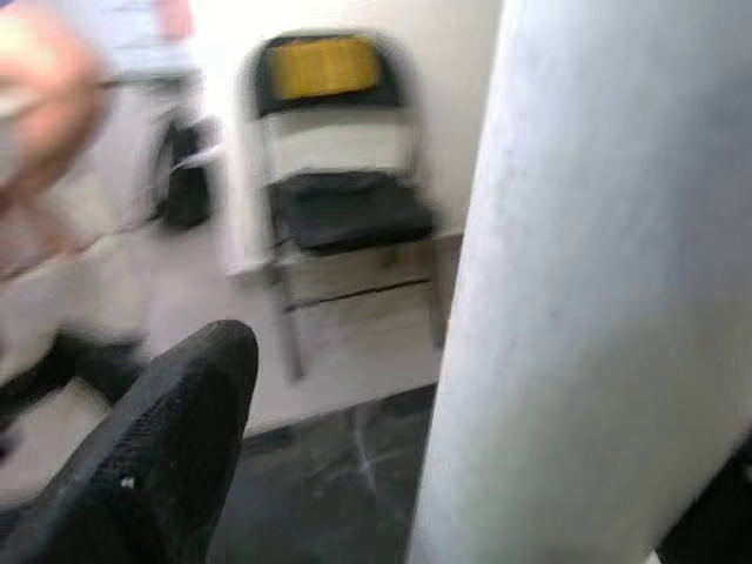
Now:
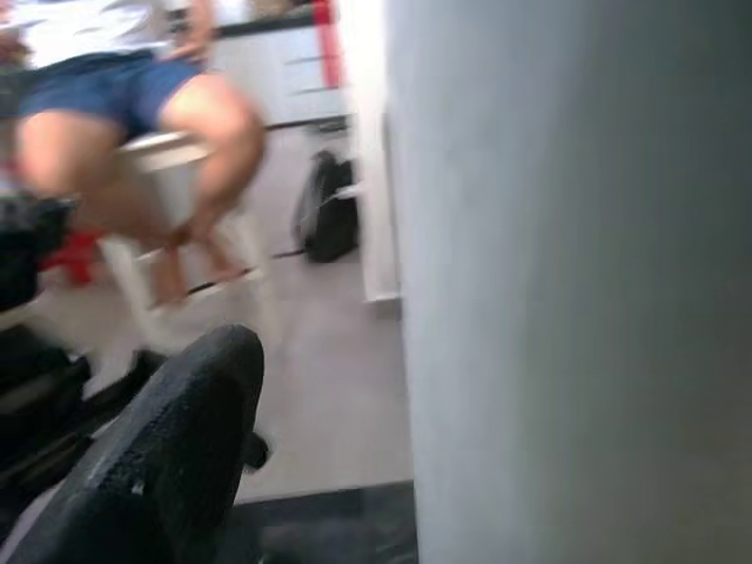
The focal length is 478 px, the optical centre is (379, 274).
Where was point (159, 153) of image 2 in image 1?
out of view
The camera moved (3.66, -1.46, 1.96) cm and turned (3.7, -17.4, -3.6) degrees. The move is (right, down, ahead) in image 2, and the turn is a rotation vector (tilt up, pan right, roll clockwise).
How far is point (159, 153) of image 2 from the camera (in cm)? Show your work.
Match in image 1: out of view, so can't triangulate
Depth: about 93.8 cm
